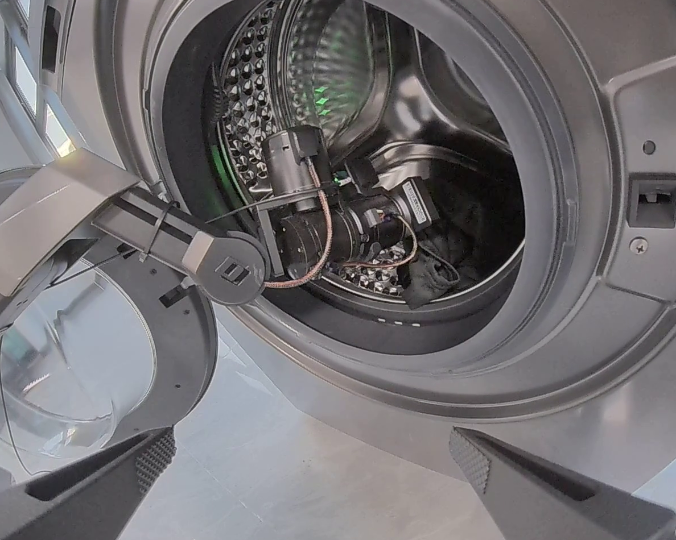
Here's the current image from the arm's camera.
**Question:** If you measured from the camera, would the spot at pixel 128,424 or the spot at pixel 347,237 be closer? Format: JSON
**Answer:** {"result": "spot at pixel 347,237"}

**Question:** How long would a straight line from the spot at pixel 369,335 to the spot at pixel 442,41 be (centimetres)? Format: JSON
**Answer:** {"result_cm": 26.6}

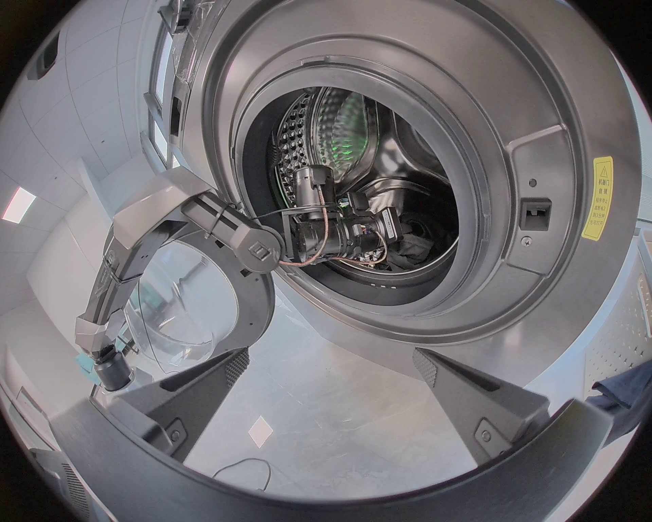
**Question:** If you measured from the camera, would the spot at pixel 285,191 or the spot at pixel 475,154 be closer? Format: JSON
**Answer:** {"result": "spot at pixel 475,154"}

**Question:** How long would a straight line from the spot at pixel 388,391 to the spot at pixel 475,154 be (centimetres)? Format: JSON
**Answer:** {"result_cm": 54.7}

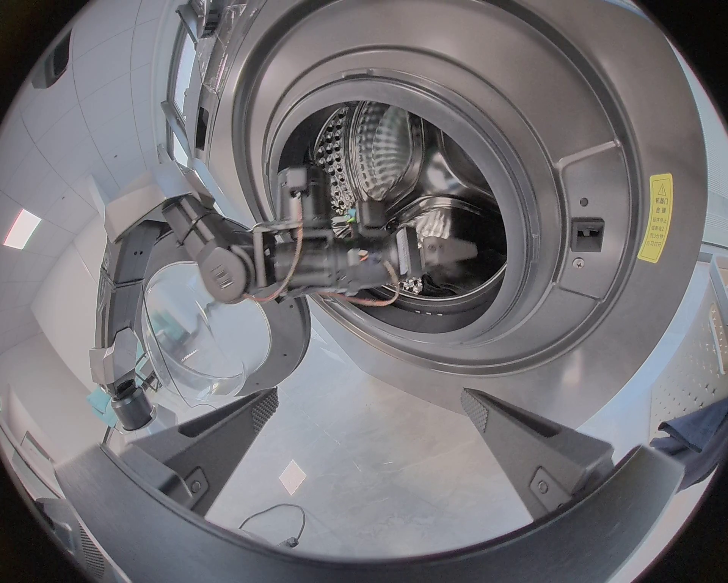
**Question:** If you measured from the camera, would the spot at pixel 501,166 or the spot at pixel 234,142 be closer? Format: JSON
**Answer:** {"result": "spot at pixel 501,166"}

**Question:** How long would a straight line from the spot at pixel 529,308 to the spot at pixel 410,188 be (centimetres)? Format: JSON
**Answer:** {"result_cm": 37.9}

